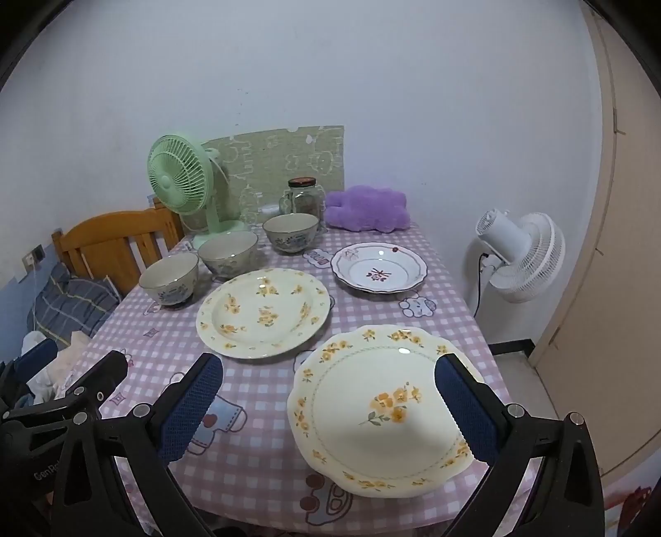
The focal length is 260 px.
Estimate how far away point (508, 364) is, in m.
1.063
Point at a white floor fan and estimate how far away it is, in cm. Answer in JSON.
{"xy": [526, 260], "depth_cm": 53.2}
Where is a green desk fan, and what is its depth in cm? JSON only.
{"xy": [182, 178], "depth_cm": 46.6}
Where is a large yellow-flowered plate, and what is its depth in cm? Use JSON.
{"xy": [260, 314], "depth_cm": 39.6}
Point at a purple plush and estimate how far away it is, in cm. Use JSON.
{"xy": [359, 207], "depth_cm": 63.6}
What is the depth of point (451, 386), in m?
0.089
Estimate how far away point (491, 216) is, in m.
0.564
